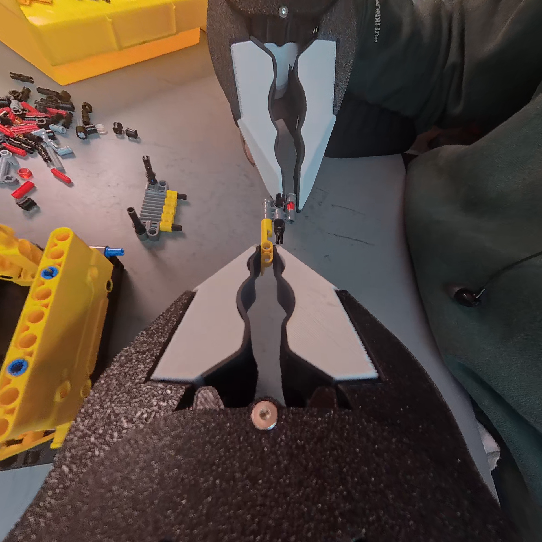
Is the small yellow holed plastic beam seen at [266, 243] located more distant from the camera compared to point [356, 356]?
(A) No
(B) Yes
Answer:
(B) Yes
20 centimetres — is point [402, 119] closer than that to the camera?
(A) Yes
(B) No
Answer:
(B) No
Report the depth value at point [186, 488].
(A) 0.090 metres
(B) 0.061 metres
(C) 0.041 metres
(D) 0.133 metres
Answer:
(C) 0.041 metres
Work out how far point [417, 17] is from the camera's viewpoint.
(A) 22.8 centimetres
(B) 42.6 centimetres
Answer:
(A) 22.8 centimetres
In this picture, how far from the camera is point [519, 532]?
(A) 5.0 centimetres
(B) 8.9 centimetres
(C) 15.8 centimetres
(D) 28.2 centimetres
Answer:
(C) 15.8 centimetres
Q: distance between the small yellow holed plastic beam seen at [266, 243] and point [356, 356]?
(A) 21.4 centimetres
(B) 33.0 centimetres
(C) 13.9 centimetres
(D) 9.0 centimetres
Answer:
(D) 9.0 centimetres
